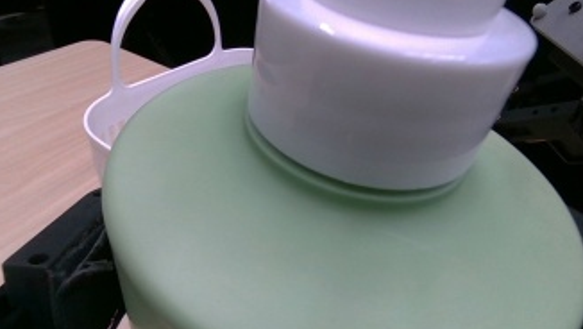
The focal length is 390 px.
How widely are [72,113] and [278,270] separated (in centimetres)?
38.5

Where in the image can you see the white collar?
(388, 81)

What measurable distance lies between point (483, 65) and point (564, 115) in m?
0.192

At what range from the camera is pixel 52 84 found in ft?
1.332

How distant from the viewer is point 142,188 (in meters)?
0.063

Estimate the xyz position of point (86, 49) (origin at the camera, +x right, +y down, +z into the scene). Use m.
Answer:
(-0.257, -0.145, 0.481)

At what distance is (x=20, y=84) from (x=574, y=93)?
1.554 feet

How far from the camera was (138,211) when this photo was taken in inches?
2.33

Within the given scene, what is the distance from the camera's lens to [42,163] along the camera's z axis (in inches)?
12.19

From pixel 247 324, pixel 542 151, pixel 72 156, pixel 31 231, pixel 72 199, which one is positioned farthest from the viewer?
pixel 72 156

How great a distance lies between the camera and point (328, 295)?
5.2 cm

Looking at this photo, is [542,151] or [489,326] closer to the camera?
[489,326]

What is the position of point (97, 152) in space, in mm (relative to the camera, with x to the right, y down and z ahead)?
(-96, -6, 188)

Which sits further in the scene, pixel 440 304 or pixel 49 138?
pixel 49 138

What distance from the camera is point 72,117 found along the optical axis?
1.199ft

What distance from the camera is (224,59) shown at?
28.7 centimetres

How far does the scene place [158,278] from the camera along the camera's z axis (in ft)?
0.170
